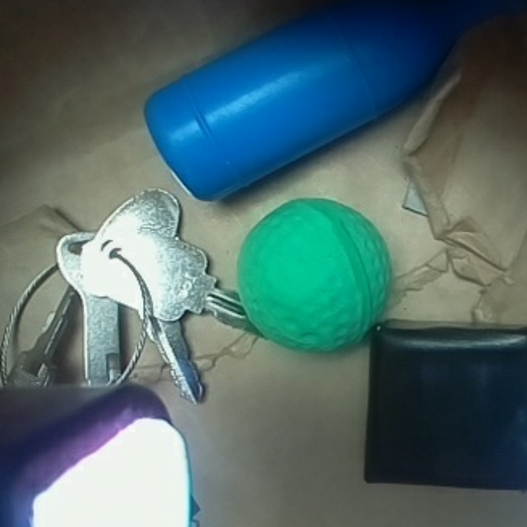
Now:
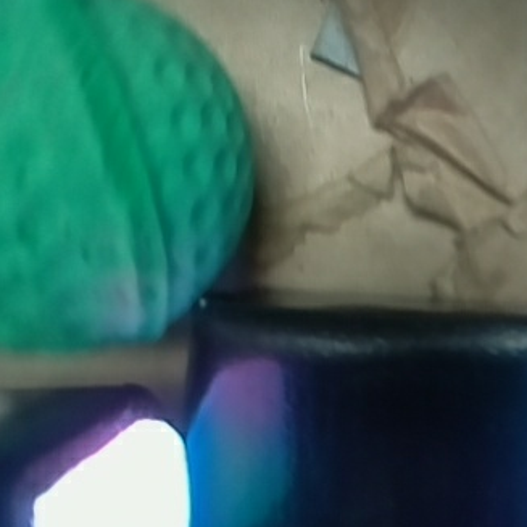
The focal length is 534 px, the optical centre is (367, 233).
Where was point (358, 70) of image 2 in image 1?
[426, 212]
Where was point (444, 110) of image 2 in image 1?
[469, 231]
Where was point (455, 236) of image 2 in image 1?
[480, 288]
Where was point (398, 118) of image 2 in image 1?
[448, 235]
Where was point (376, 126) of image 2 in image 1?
[436, 238]
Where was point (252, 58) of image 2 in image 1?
[376, 211]
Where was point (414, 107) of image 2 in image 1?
[455, 230]
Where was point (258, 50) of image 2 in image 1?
[378, 207]
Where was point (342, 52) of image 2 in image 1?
[417, 205]
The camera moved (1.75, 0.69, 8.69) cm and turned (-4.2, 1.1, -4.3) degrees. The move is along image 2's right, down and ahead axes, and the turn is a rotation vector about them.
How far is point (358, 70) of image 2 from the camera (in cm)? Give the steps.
Match in image 1: (426, 212)
Lens distortion: small
With the camera's turn undone = (426, 212) rotated by (4.2, -1.1, 4.3) degrees = (419, 177)
Parallax in y = 177 − 70 = 107 px
Pixels from centre = 177 − 233 = -56 px
Depth = (focal length × move down − pixels from centre × move ahead) / parallax = (534 × 0.69 − (-56) × 8.69) / 107 = (368.46 − (-486.64)) / 107 = 855.1 / 107 = 8.0 cm
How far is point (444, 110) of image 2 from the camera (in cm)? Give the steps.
Match in image 1: (469, 231)
Lens distortion: small
With the camera's turn undone = (469, 231) rotated by (4.2, -1.1, 4.3) degrees = (460, 199)
Parallax in y = 199 − 110 = 89 px
Pixels from centre = 199 − 233 = -34 px
Depth = (focal length × move down − pixels from centre × move ahead) / parallax = (534 × 0.69 − (-34) × 8.69) / 89 = (368.46 − (-295.46)) / 89 = 663.92 / 89 = 7.5 cm
